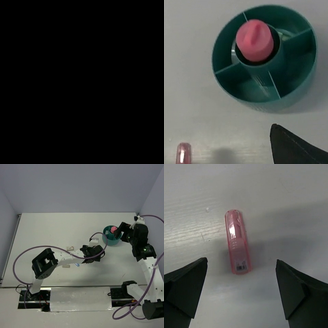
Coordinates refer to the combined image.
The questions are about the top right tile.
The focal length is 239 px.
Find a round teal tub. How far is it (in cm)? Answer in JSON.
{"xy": [301, 71], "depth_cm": 37.6}
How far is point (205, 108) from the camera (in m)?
0.448
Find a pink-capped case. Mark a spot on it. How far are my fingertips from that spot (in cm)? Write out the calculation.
Where the fingertips would meet: at (206, 129), depth ≈ 14.9 cm
Pink-capped case: at (258, 40), depth ≈ 27.3 cm
Forward = object depth − fingertip depth = 27.3 − 14.9 = 12.4 cm
Right of the fingertips ≈ 5.4 cm
Down from the fingertips ≈ -8.6 cm
Distance = √(forward² + right² + down²) = √(12.4² + 5.4² + (-8.6)²) = 16.0 cm
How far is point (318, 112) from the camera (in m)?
0.374
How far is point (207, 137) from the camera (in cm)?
43.3
